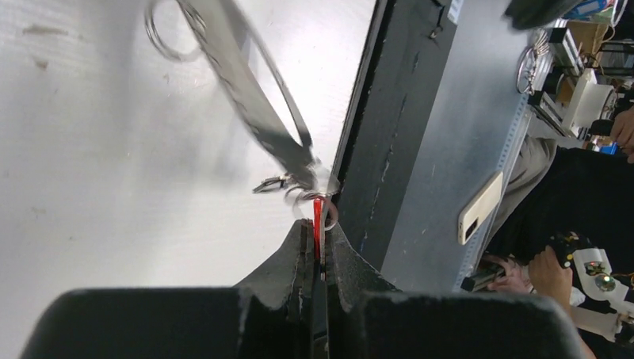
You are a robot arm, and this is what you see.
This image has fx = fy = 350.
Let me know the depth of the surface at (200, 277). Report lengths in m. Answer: 0.280
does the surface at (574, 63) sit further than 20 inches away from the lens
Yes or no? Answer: Yes
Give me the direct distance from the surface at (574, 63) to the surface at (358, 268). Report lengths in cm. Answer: 94.6
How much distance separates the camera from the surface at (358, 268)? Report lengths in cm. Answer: 9.0
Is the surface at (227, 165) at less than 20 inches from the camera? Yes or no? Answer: Yes
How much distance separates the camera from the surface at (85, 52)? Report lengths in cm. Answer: 18.7
